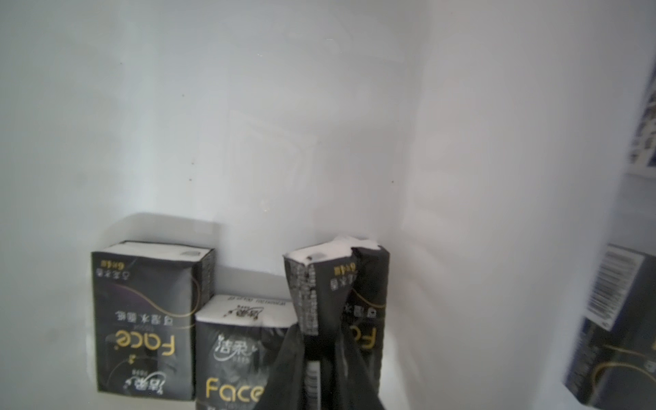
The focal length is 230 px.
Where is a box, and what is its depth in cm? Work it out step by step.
Location: (153, 281)
Endpoints: (94, 316), (194, 323)
Size in the image = sqrt((194 - 94)^2 + (323 - 316)^2) = 100 px
Real size ≈ 4.4 cm
Depth = focal length * real size / size in the image = 230 * 4.4 / 100 = 10.1 cm
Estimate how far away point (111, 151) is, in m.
0.111
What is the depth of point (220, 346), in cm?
9.8
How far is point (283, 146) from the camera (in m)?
0.105
